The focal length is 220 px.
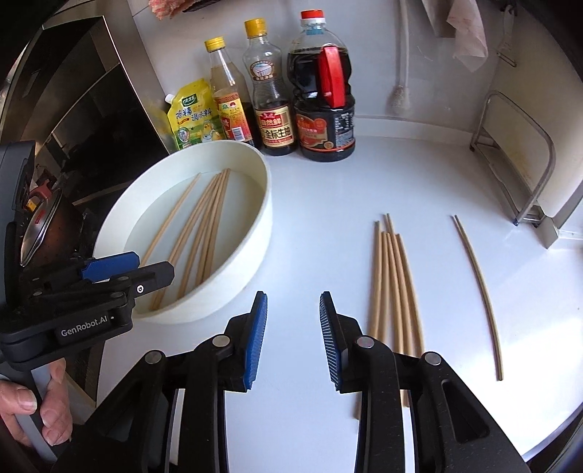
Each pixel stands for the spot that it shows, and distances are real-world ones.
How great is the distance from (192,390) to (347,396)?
7.19 inches

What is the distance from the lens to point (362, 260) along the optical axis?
25.6 centimetres

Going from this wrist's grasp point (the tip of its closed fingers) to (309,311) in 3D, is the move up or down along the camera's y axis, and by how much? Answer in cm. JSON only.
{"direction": "down", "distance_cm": 3.2}

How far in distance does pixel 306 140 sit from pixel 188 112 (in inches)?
10.47

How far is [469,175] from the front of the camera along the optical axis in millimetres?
305

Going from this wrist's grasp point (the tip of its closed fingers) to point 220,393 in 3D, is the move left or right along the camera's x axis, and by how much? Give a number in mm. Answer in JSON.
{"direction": "left", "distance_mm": 23}

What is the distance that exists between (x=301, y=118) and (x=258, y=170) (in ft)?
0.376

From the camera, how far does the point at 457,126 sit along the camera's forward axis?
32.4 cm

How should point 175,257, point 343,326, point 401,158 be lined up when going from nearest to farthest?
point 343,326 < point 175,257 < point 401,158

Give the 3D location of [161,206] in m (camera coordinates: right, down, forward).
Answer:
(-0.228, -0.072, 0.337)

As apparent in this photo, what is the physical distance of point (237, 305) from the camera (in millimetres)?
249

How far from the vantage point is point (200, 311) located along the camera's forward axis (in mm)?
206

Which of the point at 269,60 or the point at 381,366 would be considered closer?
the point at 381,366

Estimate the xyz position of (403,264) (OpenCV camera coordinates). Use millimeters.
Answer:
(131, 19, 243)

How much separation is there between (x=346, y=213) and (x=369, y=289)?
0.367 ft

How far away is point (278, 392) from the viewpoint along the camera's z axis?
0.191 metres

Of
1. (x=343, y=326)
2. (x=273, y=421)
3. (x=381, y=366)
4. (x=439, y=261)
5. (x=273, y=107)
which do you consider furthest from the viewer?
(x=273, y=107)

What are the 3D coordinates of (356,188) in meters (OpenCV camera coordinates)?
(0.095, -0.090, 0.320)

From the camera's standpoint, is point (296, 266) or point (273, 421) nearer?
point (273, 421)

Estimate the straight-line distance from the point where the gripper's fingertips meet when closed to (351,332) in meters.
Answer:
0.050

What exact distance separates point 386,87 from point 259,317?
1.421 feet

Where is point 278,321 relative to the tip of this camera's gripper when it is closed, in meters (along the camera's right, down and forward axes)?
(-0.016, 0.042, 0.104)

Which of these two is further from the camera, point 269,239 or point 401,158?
point 401,158

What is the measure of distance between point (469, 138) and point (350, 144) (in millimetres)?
293

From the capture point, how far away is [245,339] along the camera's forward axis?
0.080 metres

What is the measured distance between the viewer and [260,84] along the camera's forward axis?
279mm

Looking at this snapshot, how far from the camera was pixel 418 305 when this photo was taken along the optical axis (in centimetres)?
21.5
